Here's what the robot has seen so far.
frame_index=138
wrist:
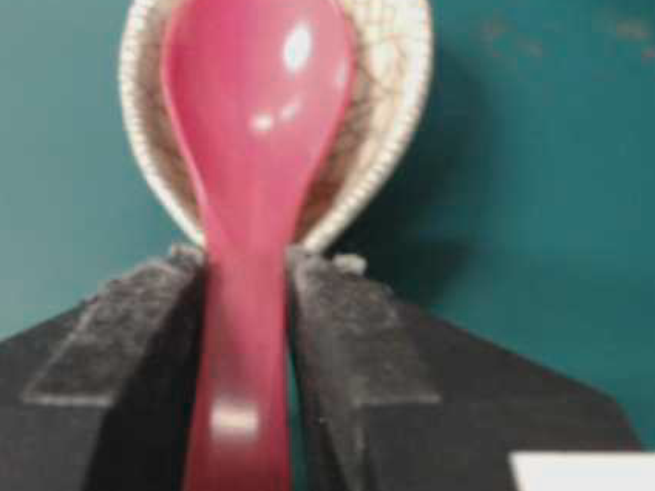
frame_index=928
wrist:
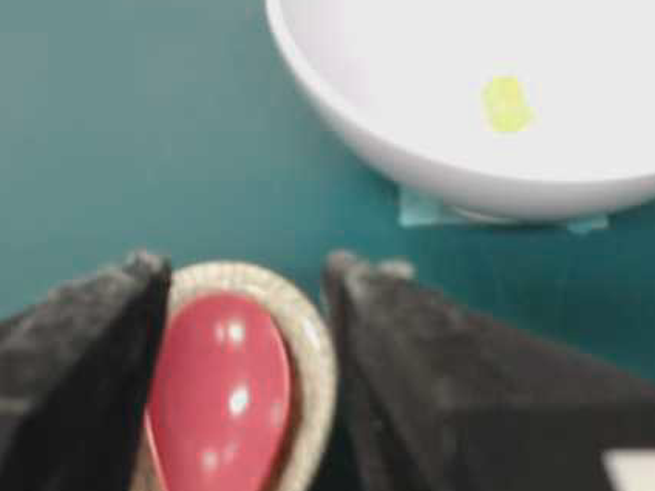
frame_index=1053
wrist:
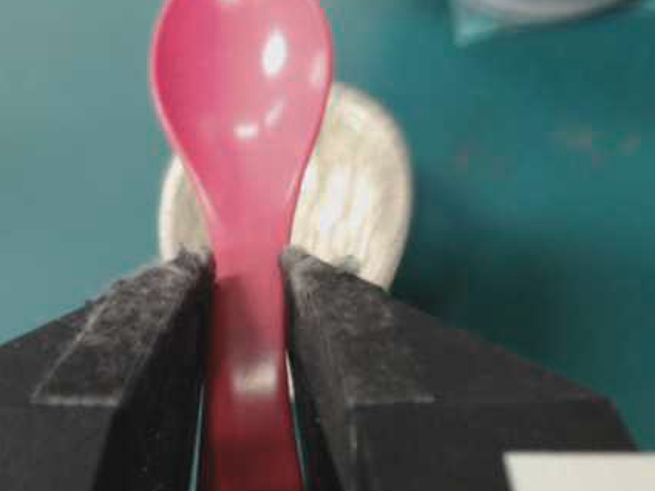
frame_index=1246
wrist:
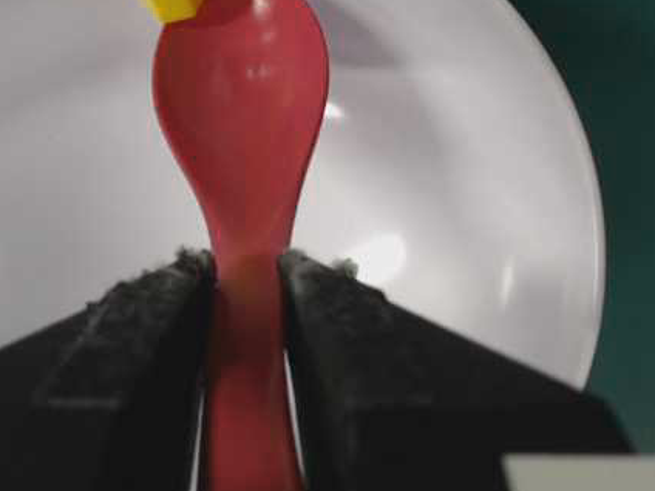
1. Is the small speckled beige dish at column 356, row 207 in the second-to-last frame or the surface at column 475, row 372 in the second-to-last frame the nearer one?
The surface at column 475, row 372 in the second-to-last frame.
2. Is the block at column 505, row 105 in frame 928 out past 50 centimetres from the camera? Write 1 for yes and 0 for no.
0
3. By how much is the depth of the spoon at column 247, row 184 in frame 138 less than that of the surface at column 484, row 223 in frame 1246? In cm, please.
4.7 centimetres.
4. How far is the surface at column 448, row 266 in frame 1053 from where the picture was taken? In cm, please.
26.1 centimetres.
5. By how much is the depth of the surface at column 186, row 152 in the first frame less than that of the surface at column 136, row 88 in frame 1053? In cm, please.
13.0 centimetres.
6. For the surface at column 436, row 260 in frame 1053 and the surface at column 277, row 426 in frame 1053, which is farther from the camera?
The surface at column 436, row 260 in frame 1053.
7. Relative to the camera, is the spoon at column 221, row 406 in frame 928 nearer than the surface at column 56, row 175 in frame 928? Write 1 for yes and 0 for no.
1
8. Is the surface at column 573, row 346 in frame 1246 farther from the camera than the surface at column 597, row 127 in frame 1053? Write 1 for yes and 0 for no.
0
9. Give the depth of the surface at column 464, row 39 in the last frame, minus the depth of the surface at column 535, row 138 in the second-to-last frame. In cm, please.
-6.7 centimetres.
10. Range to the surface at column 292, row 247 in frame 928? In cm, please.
32.3 centimetres.
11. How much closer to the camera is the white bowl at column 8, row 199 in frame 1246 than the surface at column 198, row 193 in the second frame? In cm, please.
9.5 centimetres.
